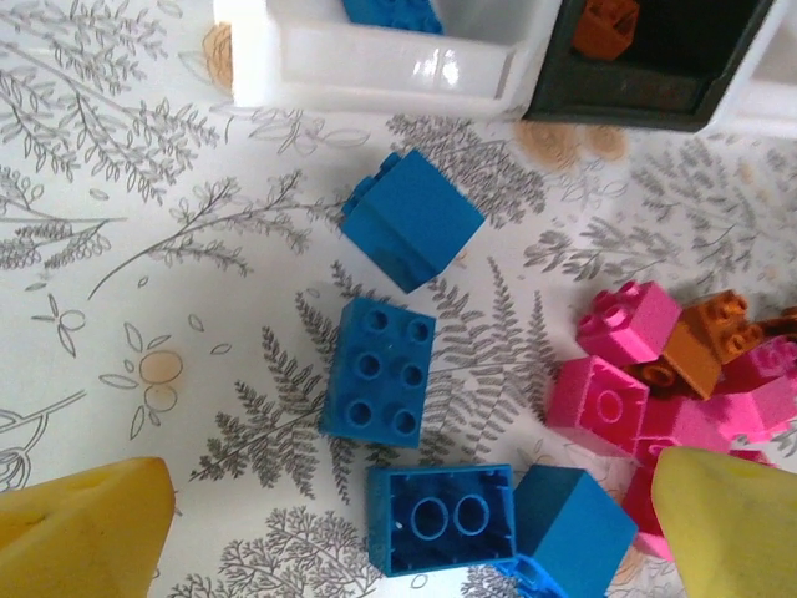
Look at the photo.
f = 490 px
For a person facing the camera, which one is on their left, the bright pink brick @ x=627, y=330 or the blue lego @ x=407, y=218?
The bright pink brick.
Turn the picture upside down. Is the blue block @ x=436, y=517 now to the left or right of the bright pink brick @ x=627, y=330?
Right.
